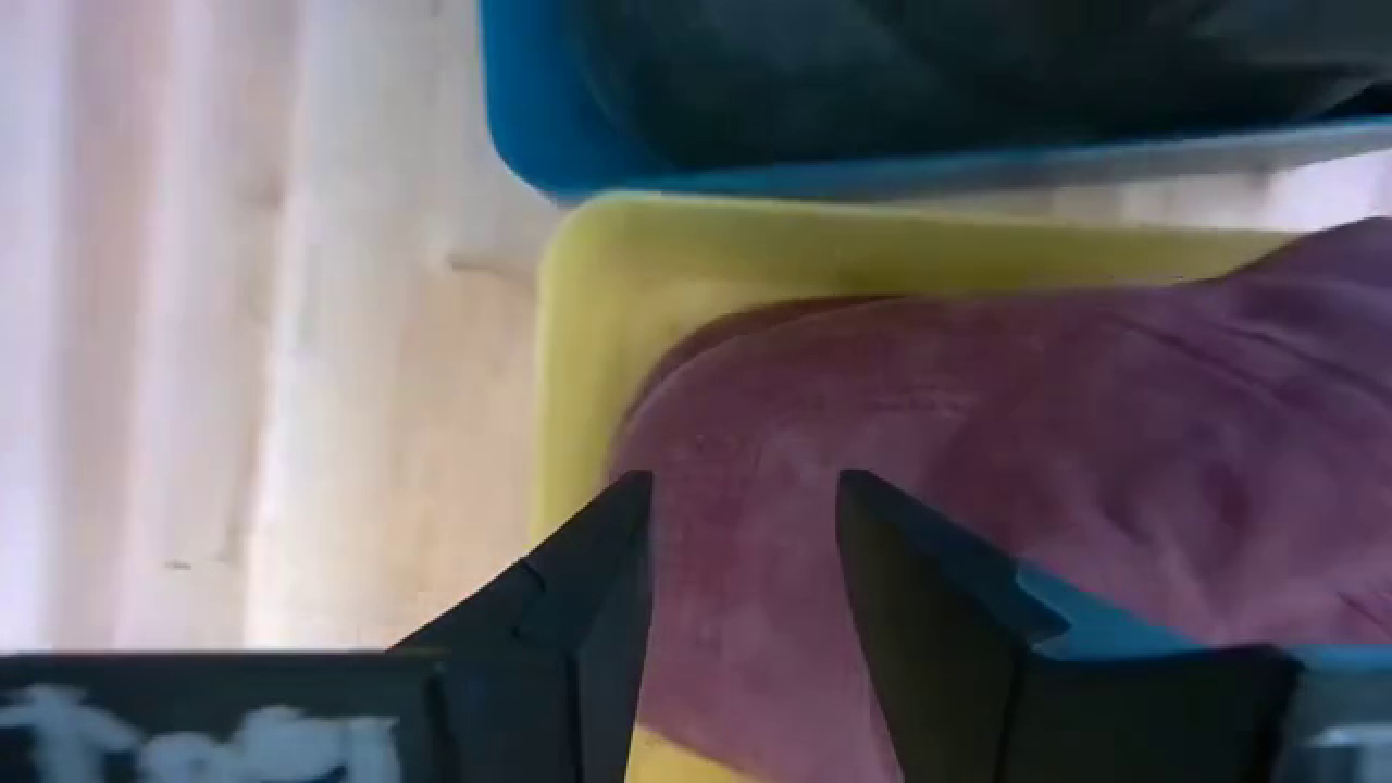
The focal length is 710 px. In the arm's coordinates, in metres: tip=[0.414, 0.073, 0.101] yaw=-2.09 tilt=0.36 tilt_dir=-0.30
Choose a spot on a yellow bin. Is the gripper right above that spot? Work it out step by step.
Yellow bin: at (718, 262)
Going straight down, the gripper lands at: (759, 453)
Offset right in the image ≈ -0.012 m
Offset up in the image ≈ 0.057 m
Image right, in the arm's axes = (cos(yaw), sin(yaw)) = (cos(-2.09), sin(-2.09)) = (-0.496, -0.868)
Image up, in the arm's axes = (-sin(yaw), cos(yaw)) = (0.868, -0.496)
Move = offset right × image right + offset up × image up = -0.012 × (-0.496, -0.868) + 0.057 × (0.868, -0.496) = (0.055, -0.018) m
New position = tip + move = (0.414, 0.073) + (0.055, -0.018) = (0.469, 0.055) m
Length of the move = √(0.055² + (-0.018)²) = 0.058 m
Lined up (within 0.02 m)? 0.058 ≥ 0.02, so no
